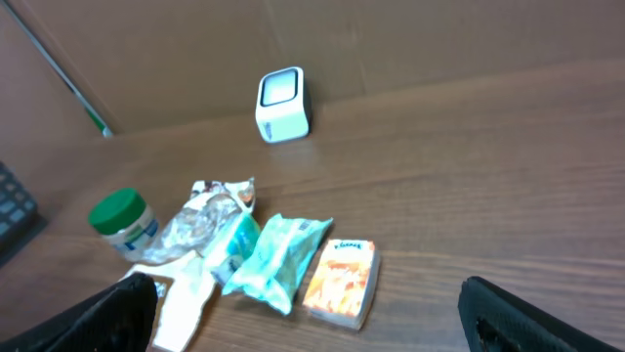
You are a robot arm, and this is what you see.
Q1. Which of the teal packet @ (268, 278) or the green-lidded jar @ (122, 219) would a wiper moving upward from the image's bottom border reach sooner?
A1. the teal packet

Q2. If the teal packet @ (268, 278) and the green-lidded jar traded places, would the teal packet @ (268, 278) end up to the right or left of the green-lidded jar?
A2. left

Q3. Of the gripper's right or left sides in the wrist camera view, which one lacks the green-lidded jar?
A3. right

